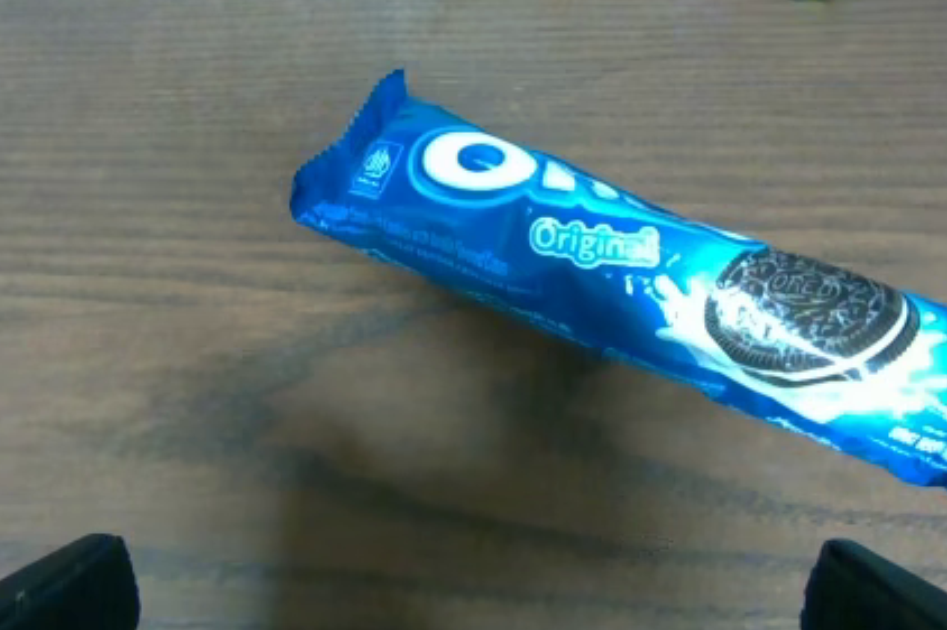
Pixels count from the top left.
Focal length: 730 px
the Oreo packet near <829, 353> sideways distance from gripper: 84mm to the right.
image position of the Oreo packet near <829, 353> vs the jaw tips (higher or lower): Higher.
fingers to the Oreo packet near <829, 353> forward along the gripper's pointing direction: 76mm.
